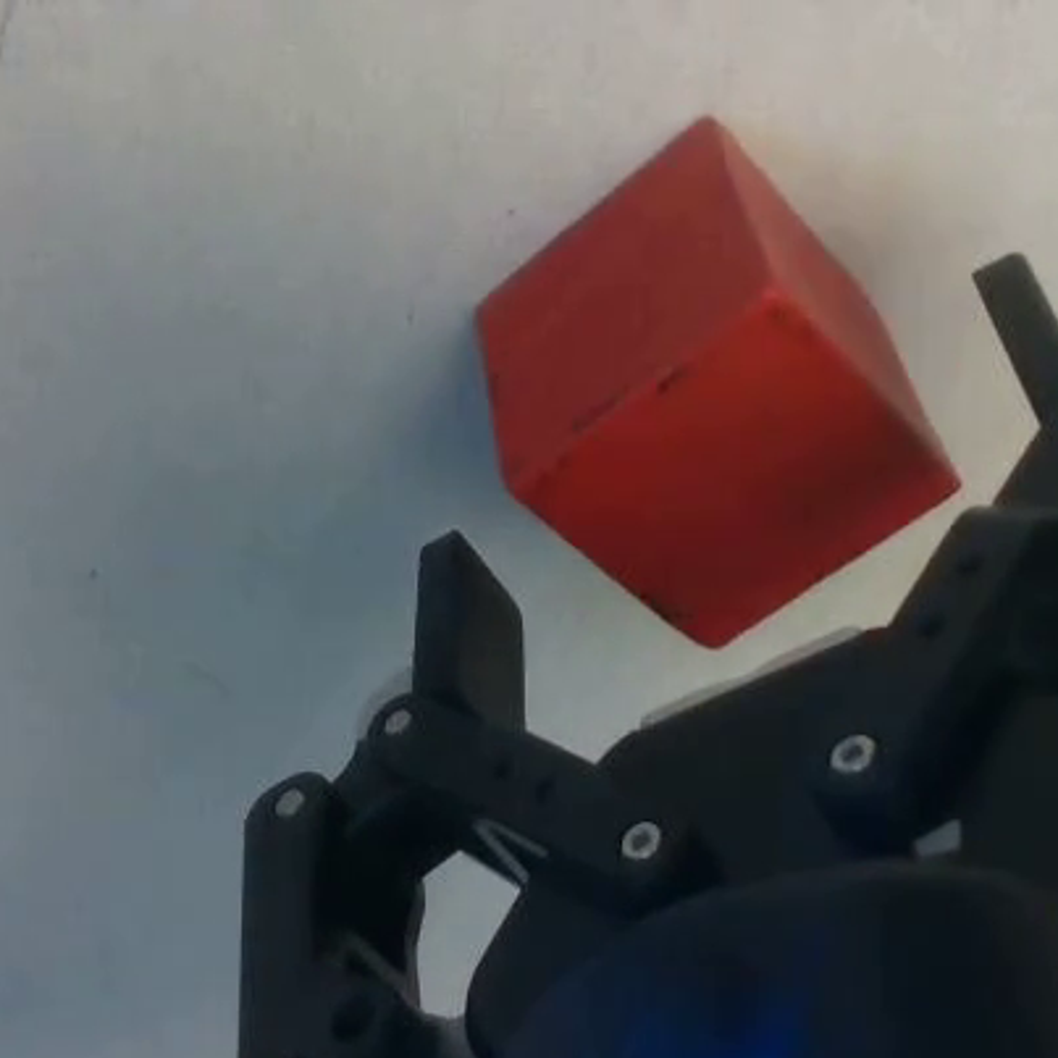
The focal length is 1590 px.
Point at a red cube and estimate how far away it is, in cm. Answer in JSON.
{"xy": [710, 376], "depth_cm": 21.7}
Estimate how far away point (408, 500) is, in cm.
29.1
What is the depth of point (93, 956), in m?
0.375
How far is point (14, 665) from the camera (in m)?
0.308
